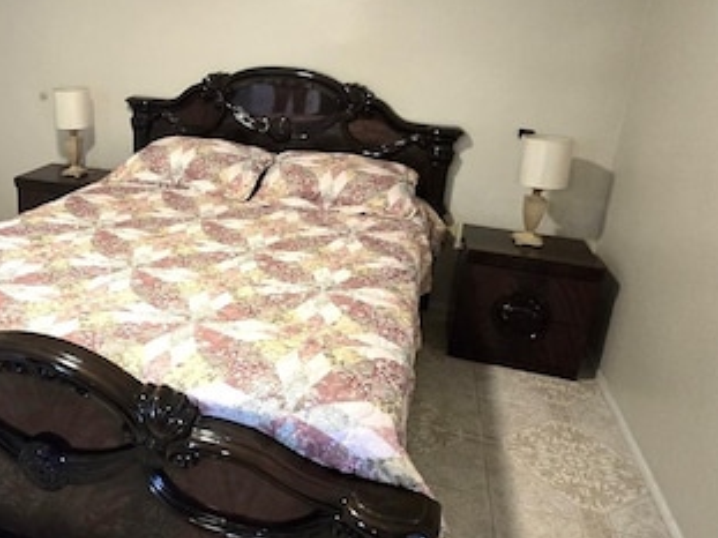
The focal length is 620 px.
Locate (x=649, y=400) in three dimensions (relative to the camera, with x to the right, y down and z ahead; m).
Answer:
(0.93, 0.42, 2.38)

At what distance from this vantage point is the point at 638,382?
2.49 m

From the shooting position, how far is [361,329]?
1640 mm

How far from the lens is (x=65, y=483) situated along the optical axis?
137cm

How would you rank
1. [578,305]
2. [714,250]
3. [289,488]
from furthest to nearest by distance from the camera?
[578,305] → [714,250] → [289,488]

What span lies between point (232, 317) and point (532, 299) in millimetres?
1516

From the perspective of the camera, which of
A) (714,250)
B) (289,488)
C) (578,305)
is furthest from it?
(578,305)

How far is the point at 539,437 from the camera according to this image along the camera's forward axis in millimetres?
2443

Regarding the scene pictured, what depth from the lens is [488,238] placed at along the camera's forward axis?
2.85 m

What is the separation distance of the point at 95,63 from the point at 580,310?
2675mm

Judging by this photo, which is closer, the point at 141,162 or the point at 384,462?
the point at 384,462

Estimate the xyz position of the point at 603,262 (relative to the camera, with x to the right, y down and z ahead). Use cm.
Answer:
(101, -5, 295)

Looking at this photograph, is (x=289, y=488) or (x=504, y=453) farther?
(x=504, y=453)

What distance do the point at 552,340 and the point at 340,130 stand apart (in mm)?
1307

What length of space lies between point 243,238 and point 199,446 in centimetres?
110

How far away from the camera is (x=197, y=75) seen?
3089 mm

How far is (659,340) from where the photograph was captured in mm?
2350

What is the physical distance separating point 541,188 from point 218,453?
6.34 feet

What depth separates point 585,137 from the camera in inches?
119

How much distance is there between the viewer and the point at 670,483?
2162 millimetres

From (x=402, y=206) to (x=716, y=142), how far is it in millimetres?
1079

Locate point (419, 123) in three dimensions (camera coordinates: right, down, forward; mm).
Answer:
(266, -716, 3051)

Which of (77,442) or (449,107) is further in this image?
(449,107)
